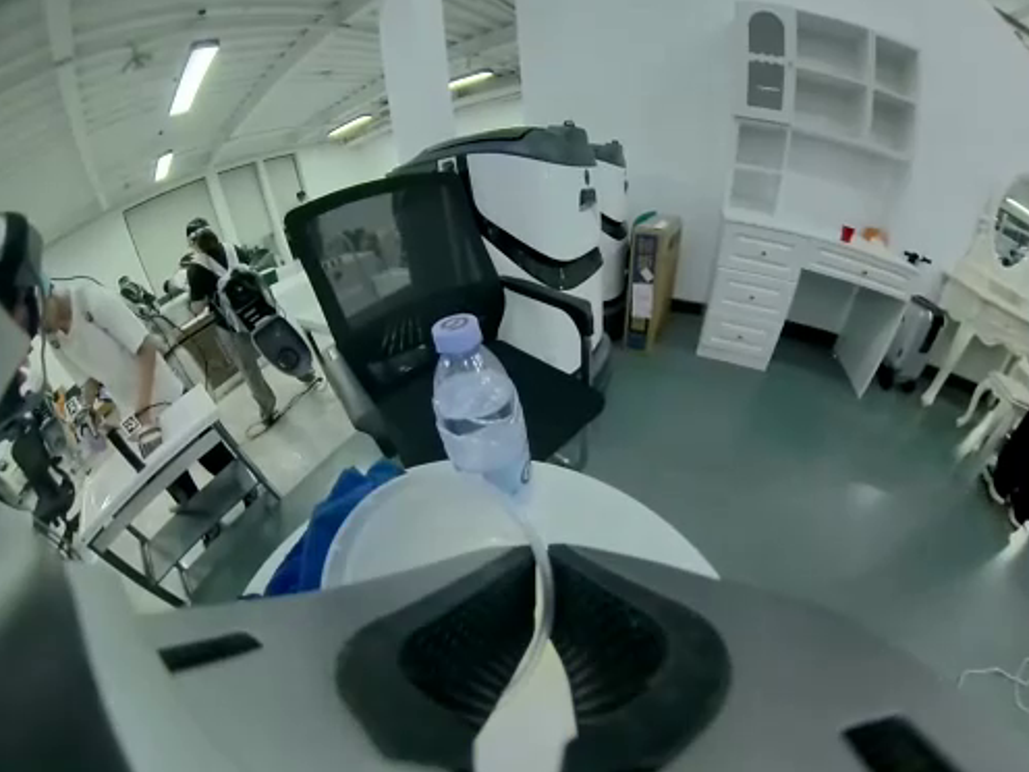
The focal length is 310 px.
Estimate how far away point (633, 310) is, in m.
1.545
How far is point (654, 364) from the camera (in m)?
1.592
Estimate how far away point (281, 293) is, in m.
2.401
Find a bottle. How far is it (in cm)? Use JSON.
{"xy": [476, 403], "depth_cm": 21.1}
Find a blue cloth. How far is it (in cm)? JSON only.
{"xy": [301, 569], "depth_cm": 21.0}
